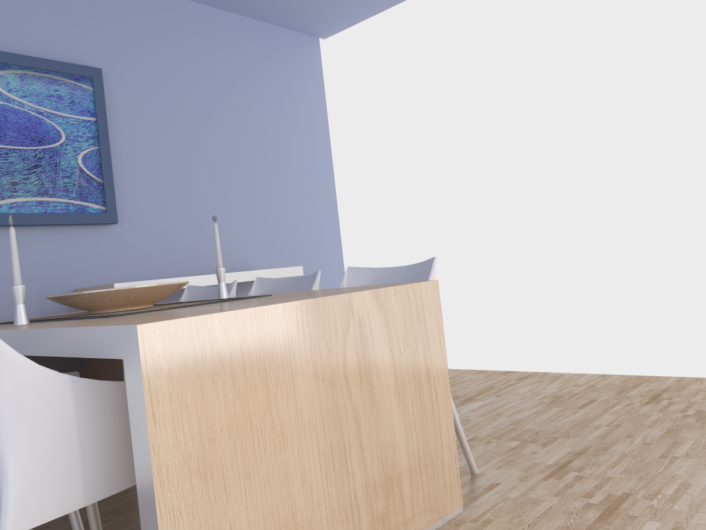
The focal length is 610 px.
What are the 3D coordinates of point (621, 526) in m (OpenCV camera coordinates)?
(0.74, 0.71, 1.67)

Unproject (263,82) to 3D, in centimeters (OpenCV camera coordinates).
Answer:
(-66, -135, 453)

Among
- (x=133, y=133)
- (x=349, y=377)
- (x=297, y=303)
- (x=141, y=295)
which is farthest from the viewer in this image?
(x=133, y=133)

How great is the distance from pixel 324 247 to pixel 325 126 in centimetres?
99

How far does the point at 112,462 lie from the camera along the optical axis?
1260 millimetres

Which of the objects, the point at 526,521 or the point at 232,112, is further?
the point at 232,112

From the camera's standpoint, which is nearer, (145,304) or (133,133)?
(145,304)

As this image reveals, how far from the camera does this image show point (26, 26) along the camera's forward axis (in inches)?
131

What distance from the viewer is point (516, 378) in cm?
378

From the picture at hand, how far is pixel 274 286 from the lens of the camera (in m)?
2.84

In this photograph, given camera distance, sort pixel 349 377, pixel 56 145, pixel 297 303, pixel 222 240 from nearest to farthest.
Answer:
pixel 297 303 < pixel 349 377 < pixel 56 145 < pixel 222 240

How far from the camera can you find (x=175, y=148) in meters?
3.93

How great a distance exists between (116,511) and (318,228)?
2909 mm

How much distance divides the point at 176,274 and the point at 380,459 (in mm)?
2570

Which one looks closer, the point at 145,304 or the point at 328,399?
the point at 328,399

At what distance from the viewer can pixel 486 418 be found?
2932 millimetres

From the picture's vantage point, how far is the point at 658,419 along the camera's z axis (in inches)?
103

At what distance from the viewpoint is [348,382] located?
157 centimetres

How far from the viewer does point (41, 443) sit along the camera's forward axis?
116 centimetres

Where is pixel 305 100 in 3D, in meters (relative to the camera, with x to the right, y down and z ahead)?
(-0.38, -1.30, 4.83)

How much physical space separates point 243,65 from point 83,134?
1.41m

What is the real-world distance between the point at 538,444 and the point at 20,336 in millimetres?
1902

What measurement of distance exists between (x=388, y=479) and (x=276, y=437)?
42cm
